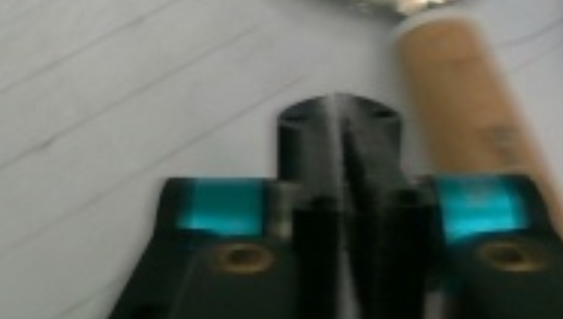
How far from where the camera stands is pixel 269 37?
0.537ft

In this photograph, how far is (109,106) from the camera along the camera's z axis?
156 millimetres

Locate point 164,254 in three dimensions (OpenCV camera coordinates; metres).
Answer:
(-0.013, 0.011, 0.073)

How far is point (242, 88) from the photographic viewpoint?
15.7cm

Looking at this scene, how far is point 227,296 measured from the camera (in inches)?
2.46

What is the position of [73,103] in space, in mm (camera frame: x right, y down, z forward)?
(-50, -14, 157)

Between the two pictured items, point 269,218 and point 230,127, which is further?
point 230,127

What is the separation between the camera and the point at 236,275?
65 millimetres

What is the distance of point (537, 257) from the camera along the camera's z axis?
69 millimetres

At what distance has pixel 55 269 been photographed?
0.139 metres

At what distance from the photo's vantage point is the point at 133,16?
168 mm

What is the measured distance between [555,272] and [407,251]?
16 mm

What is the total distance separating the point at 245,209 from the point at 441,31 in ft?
0.296

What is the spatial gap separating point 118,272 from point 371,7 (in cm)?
8.9

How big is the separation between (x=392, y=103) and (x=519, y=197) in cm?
8.0

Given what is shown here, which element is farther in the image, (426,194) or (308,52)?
(308,52)

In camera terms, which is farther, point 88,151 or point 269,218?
point 88,151

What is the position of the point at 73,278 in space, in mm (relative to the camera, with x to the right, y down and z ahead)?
(-44, 25, 138)

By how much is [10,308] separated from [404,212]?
96 millimetres

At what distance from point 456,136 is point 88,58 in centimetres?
9.1

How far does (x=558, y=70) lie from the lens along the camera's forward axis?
0.521 ft
